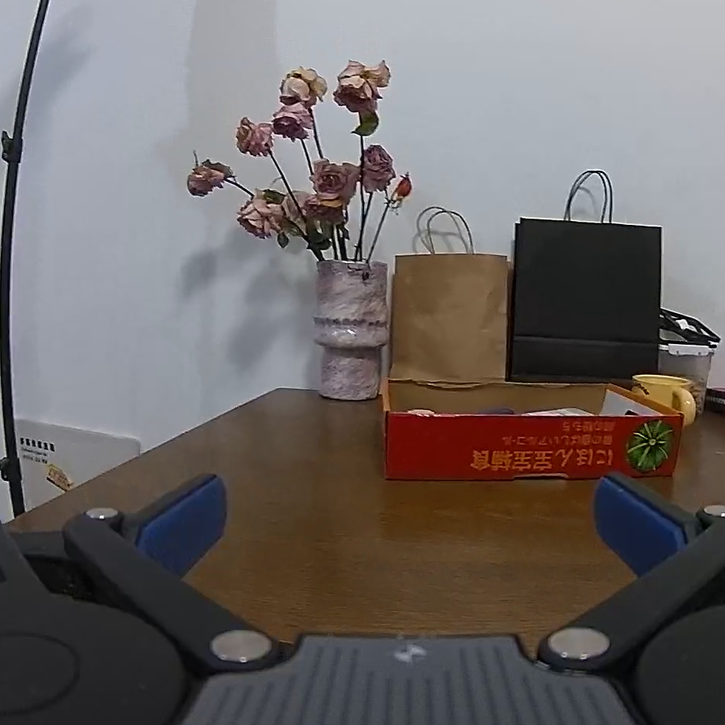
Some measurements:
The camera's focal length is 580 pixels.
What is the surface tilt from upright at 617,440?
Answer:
0°
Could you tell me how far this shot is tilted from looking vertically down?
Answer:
82°
